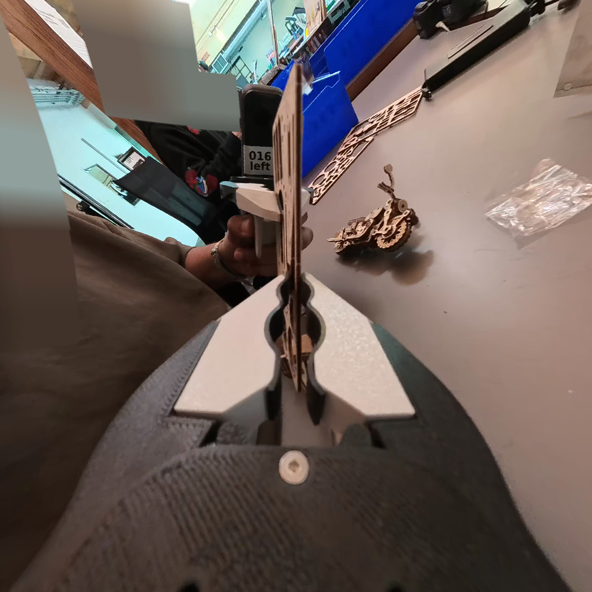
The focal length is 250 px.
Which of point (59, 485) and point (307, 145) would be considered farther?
point (307, 145)

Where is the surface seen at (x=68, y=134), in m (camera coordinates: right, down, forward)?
(-3.615, -2.566, 3.948)

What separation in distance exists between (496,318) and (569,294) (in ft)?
0.13

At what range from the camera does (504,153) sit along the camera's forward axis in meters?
0.25

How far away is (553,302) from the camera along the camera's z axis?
161 mm

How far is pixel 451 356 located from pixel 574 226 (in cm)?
12.5

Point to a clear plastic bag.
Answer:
[541, 201]

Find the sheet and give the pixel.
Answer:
(288, 153)

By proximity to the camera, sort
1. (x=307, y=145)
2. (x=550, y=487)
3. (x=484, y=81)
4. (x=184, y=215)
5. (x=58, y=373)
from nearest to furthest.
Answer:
(x=550, y=487) < (x=58, y=373) < (x=484, y=81) < (x=307, y=145) < (x=184, y=215)

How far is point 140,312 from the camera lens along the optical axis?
27.8cm

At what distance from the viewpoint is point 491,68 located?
1.133ft

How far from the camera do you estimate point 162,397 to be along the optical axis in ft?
0.22

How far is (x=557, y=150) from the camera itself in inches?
8.47

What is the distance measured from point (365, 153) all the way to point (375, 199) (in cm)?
16.4

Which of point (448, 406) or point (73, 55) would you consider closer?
point (448, 406)

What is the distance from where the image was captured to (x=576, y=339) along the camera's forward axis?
14.4 centimetres

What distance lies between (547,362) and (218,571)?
195 mm

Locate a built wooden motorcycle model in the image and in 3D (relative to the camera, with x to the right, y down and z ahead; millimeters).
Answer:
(378,227), at (90, -75, 271)

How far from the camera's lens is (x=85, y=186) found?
3636mm

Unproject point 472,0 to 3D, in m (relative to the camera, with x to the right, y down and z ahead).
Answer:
(0.328, -0.549, 0.462)
